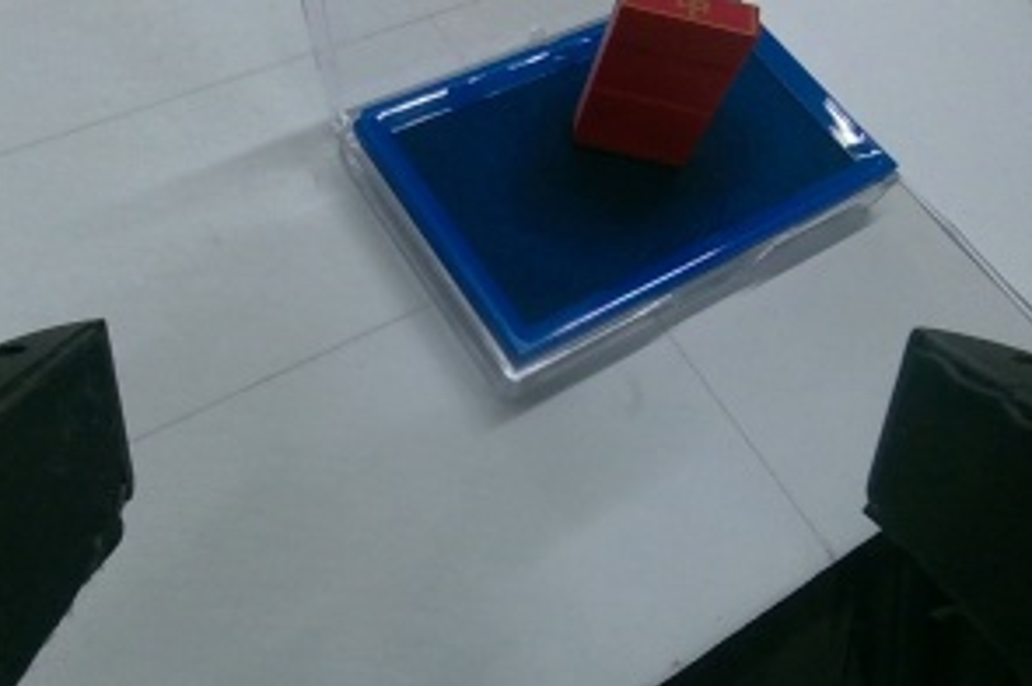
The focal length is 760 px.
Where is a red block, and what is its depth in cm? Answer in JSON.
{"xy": [676, 43], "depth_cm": 17.5}
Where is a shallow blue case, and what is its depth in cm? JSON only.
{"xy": [575, 236], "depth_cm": 19.5}
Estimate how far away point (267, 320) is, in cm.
19.3
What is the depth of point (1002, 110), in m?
0.250
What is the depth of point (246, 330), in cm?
19.1
